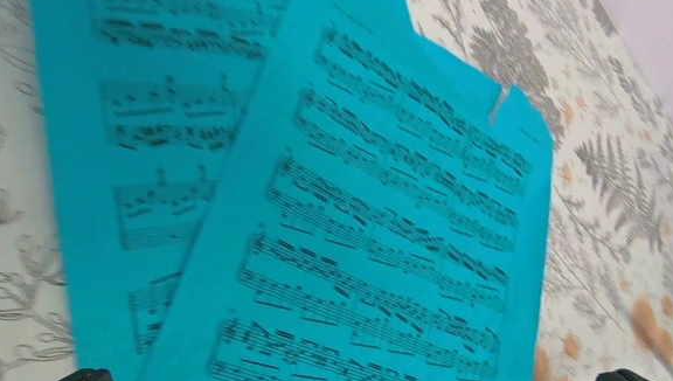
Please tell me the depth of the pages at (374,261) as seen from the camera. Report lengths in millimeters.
about 261 millimeters

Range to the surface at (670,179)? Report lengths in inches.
about 20.6 inches

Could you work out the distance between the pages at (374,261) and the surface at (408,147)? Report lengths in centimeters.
about 7.0 centimeters

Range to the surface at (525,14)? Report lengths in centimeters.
about 41.6 centimeters

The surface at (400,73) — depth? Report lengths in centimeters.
about 29.9 centimeters

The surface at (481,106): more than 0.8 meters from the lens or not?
nope

